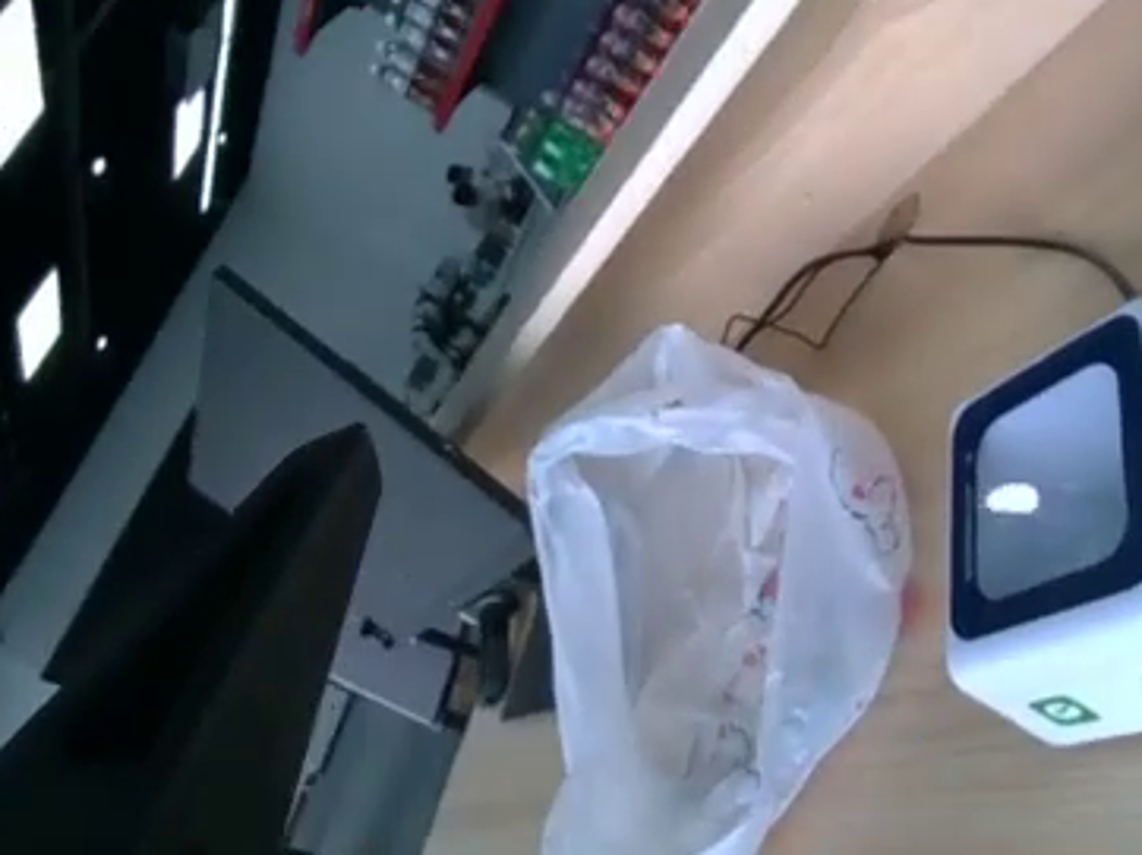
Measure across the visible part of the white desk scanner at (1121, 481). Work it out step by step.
True size ≈ 13.3 cm
Edges: (1114, 735), (1126, 306)
Size in pixels = √((1126 - 1114)² + (735 - 306)²) = 429 px
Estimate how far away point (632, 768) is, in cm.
63.1
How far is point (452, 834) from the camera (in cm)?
104.8
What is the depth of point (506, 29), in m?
2.445
